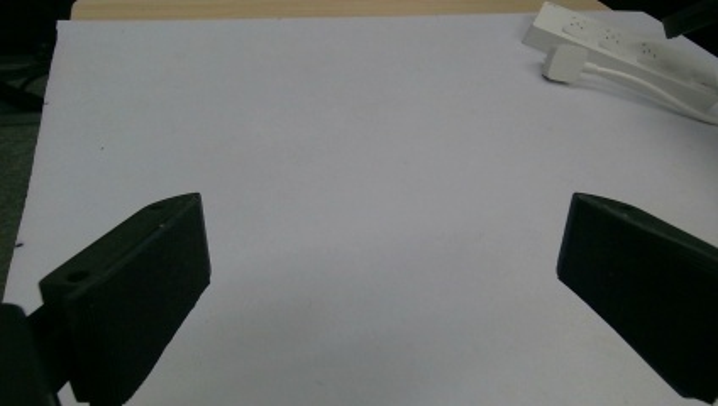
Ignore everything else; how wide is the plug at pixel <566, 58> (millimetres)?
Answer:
Approximately 41 mm
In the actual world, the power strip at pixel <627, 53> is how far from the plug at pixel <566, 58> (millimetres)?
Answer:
Approximately 99 mm
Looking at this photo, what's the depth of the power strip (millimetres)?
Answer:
Approximately 423 mm
